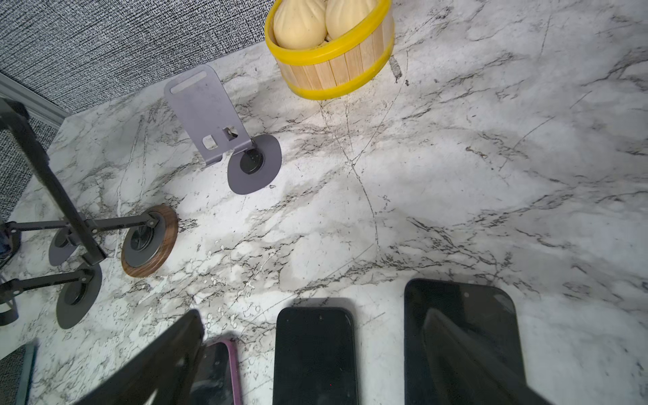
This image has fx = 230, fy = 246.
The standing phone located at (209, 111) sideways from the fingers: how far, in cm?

left: 11.0

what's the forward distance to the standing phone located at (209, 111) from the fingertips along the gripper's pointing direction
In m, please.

0.180

